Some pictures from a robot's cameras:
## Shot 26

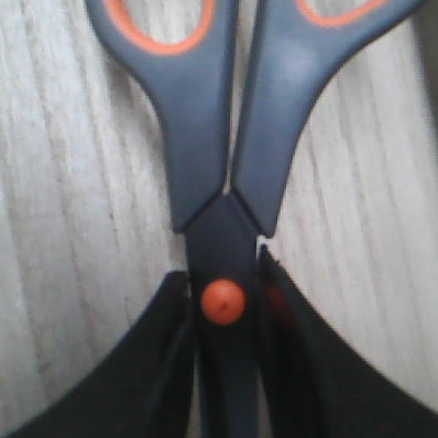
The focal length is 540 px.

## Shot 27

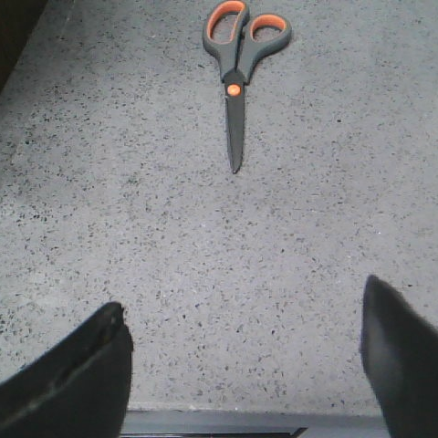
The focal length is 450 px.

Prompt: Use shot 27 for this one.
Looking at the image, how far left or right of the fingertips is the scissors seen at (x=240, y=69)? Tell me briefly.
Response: Should be 0.2 inches left.

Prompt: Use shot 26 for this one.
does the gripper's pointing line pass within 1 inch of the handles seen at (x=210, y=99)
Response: No

